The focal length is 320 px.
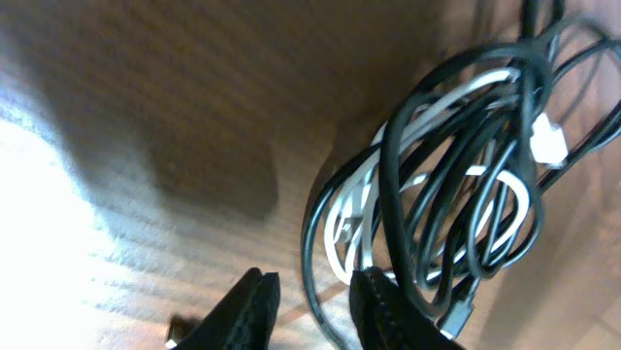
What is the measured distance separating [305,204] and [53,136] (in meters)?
0.076

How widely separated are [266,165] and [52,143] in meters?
0.055

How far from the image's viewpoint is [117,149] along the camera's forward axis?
0.263 feet

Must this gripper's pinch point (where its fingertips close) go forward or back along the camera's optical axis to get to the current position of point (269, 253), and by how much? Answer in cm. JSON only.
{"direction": "forward", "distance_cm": 2.7}

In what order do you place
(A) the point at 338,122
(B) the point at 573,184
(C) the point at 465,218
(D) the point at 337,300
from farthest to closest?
(B) the point at 573,184, (D) the point at 337,300, (C) the point at 465,218, (A) the point at 338,122

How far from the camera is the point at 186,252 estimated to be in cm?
10.4

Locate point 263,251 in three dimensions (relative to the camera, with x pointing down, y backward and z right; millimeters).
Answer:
(29, -120, -19)

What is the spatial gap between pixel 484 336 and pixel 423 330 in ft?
1.043

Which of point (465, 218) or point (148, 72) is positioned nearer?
point (148, 72)

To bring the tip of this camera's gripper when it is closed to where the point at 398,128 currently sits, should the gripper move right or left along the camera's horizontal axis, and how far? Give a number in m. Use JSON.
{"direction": "right", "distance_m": 0.028}

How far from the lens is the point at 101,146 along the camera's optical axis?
7.8 cm

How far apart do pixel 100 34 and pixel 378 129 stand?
3.42 inches

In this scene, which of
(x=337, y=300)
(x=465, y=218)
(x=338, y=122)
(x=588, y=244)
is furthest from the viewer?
(x=588, y=244)

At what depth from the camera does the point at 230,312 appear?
66 mm

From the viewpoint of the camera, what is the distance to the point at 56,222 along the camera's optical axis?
0.267 feet

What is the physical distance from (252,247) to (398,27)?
91 mm

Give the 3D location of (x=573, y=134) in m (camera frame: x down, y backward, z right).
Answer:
(-0.026, -0.197, 0.165)

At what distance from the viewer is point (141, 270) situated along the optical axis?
0.326 feet

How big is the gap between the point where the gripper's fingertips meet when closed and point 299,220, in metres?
0.031

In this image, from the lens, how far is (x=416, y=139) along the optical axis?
0.115m

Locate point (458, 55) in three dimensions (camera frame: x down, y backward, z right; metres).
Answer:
(-0.042, -0.111, 0.051)

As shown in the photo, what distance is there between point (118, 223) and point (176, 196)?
1.7cm

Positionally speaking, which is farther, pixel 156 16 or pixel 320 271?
pixel 320 271

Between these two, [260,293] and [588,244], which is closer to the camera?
[260,293]

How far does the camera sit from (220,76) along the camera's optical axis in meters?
0.084

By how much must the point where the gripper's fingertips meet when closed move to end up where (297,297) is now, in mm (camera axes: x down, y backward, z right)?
(22, -48, -6)

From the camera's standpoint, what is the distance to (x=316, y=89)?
0.099 meters
